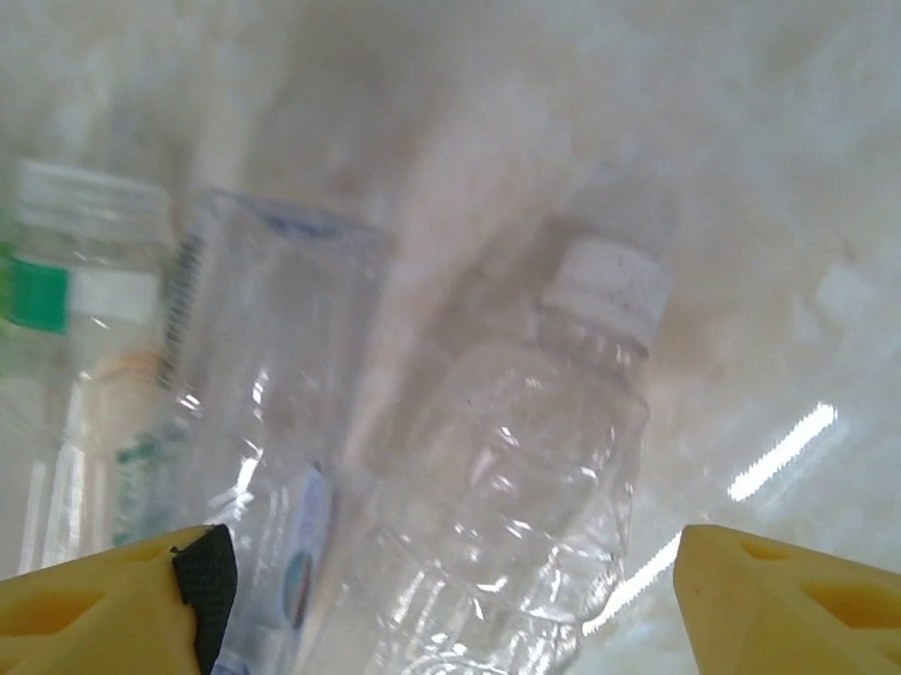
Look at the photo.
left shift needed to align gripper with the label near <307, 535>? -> Yep.
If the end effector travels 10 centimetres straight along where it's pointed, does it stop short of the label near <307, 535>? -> Nope.
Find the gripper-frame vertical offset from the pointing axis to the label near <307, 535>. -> Down: 7.5 centimetres.
